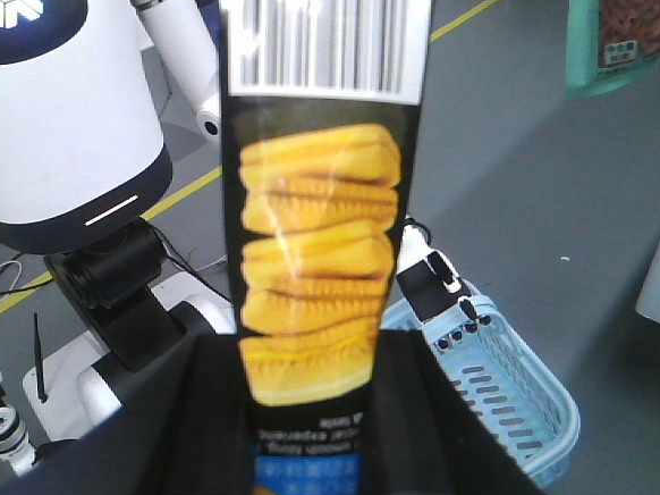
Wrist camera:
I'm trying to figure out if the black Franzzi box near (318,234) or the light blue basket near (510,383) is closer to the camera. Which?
The black Franzzi box.
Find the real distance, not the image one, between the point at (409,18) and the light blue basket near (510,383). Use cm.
75.4 cm.
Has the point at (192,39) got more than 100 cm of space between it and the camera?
No.
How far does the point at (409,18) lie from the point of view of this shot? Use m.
0.074 m.
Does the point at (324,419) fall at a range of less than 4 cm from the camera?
No.
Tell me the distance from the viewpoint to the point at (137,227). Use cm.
87.9 cm.
